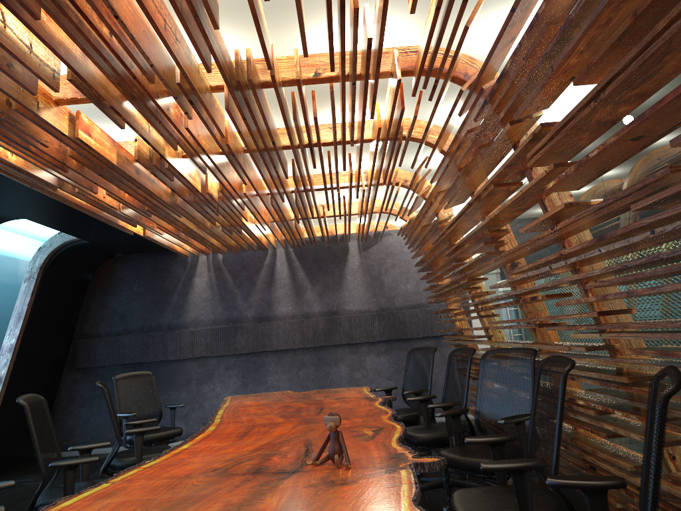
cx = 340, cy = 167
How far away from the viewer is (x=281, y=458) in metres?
3.17

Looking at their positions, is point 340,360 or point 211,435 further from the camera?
point 340,360

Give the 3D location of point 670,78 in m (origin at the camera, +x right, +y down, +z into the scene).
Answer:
(1.21, -0.33, 2.14)

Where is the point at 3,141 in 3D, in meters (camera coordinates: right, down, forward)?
(-2.32, -0.18, 4.01)

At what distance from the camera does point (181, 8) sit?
2.71 metres

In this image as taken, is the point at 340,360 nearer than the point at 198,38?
No

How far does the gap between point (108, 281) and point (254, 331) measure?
8.59 ft

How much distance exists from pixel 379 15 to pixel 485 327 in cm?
368

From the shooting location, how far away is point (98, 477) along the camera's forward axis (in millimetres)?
7282

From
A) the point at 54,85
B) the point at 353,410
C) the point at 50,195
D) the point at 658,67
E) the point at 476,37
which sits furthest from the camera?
the point at 50,195

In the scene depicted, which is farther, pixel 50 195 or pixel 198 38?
pixel 50 195

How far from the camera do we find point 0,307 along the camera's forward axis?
923 centimetres

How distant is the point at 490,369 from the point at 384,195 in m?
2.73

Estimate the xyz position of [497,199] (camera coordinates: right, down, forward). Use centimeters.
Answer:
(117, 24, 434)

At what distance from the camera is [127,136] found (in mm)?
5947

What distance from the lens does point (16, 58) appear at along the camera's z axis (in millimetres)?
2948

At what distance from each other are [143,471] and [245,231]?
4.92 metres

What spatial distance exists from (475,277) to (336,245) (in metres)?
4.31

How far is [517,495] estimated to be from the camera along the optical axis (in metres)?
2.62

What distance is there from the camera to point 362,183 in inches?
249

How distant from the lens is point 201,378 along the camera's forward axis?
368 inches

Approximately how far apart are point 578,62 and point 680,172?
0.76 metres

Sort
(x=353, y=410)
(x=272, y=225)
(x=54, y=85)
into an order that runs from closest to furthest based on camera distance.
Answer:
1. (x=54, y=85)
2. (x=353, y=410)
3. (x=272, y=225)
